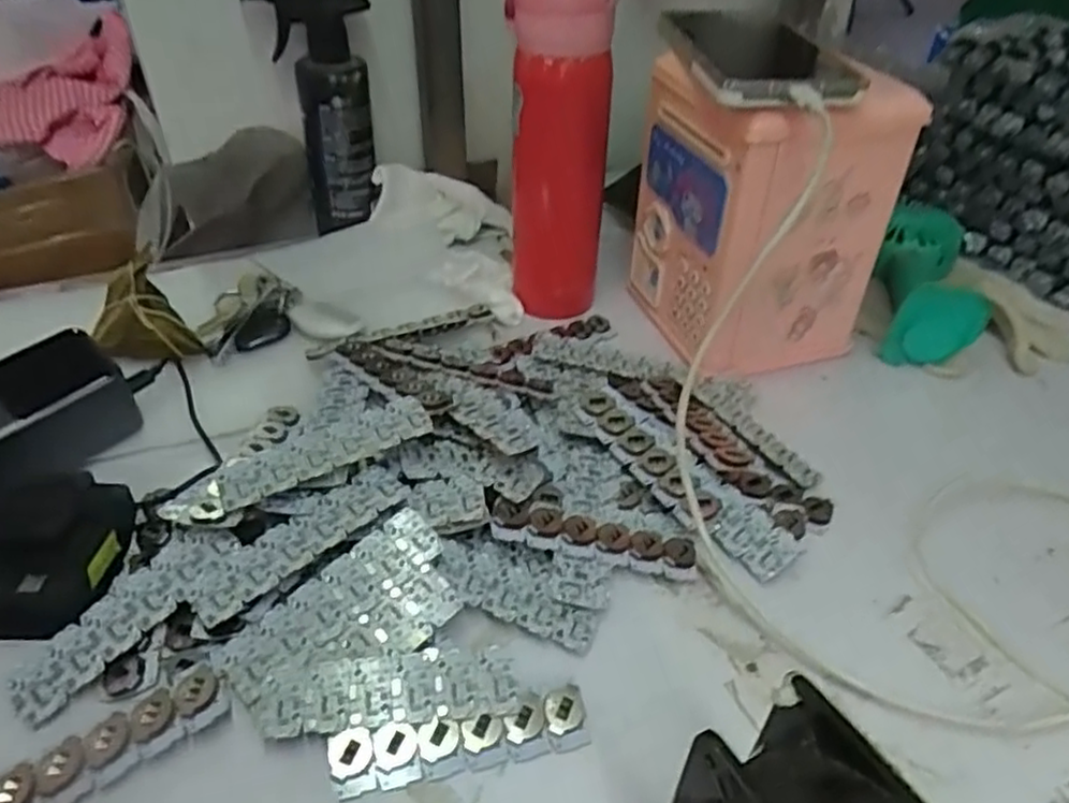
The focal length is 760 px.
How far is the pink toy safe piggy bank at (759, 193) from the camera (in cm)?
51.2
